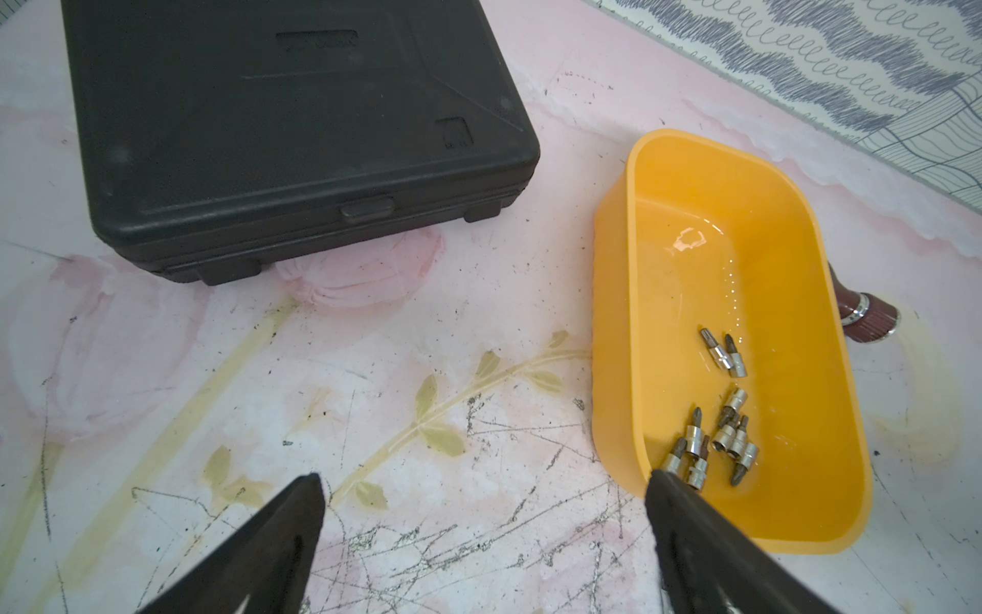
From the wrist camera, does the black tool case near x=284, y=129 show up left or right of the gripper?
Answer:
The black tool case near x=284, y=129? left.
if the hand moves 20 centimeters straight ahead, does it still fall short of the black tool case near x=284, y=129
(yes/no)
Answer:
No.
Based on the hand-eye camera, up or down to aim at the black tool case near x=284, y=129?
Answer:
Up in the wrist-cam view.
